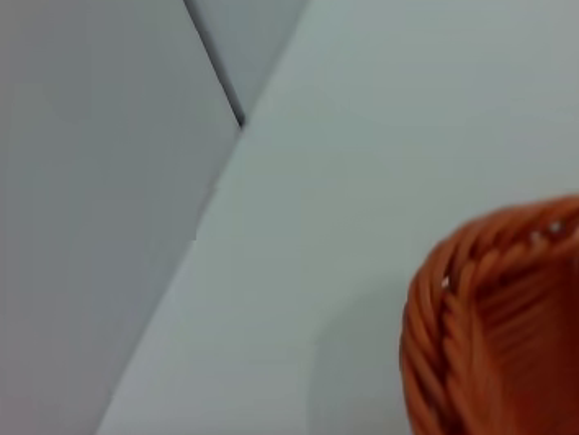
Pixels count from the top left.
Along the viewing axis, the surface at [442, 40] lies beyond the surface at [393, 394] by 6.7 cm.
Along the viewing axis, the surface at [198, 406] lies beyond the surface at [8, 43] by 12.3 cm.
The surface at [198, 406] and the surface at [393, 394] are 6.8 cm apart.
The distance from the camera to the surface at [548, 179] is 37.2 cm.
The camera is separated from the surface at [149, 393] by 36.0 cm.
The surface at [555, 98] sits 38.7 cm from the camera.
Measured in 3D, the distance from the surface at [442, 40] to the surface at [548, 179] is 7.5 cm.
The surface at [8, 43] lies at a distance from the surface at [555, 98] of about 22.7 cm.
